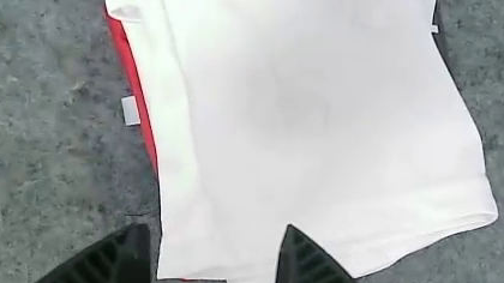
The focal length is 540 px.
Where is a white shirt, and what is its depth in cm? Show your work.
Position in the image: (299, 70)
Edges: (149, 115), (447, 67)
Size in the image = sqrt((447 - 149)^2 + (115 - 67)^2) = 302 px
Physical size: about 13.3 cm
Distance from the camera = focal length * physical size / size in the image = 540 * 13.3 / 302 = 23.8 cm
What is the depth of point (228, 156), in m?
0.219
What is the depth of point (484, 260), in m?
0.312
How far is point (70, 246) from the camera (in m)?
0.282
